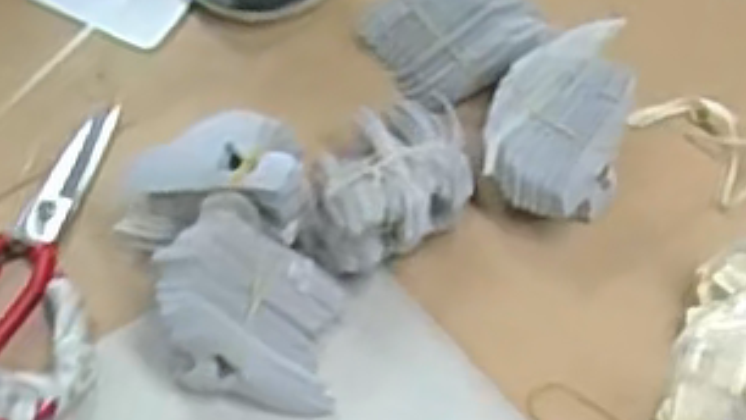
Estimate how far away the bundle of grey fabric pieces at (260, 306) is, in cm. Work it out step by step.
Endpoints: (245, 199), (245, 401)
Real span ~ 10.0 cm
Span in pixels = 401 - 199 = 202 px
Focal length ~ 1370 px
Depth = focal length * real span / span in pixels = 1370 * 10.0 / 202 = 67.8 cm
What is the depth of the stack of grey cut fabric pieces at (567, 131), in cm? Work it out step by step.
Endpoints: (593, 20), (547, 219)
Real span ~ 10.7 cm
Span in pixels = sqrt((593 - 547)**2 + (219 - 20)**2) = 204 px
Depth = focal length * real span / span in pixels = 1370 * 10.7 / 204 = 71.9 cm
